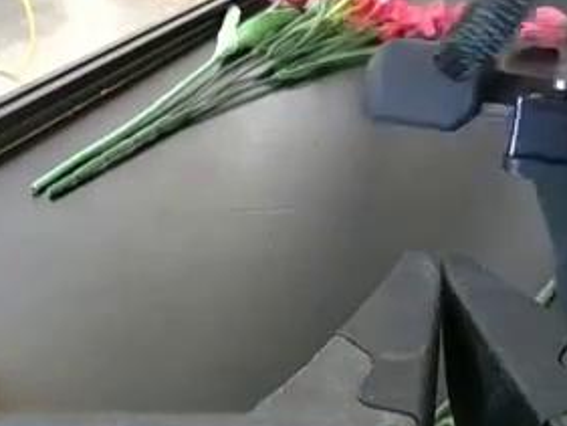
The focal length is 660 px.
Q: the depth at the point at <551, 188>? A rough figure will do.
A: 199 millimeters
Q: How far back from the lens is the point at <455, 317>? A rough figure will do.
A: 87 millimeters
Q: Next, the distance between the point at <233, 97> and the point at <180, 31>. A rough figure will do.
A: 102 millimeters
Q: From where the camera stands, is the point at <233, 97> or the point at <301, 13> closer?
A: The point at <233, 97>
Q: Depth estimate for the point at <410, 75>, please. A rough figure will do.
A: 198 millimeters
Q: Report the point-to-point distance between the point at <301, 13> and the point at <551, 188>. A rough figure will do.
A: 358 millimeters
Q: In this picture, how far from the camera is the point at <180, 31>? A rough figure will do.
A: 504 millimeters
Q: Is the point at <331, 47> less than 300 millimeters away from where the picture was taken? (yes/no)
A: No
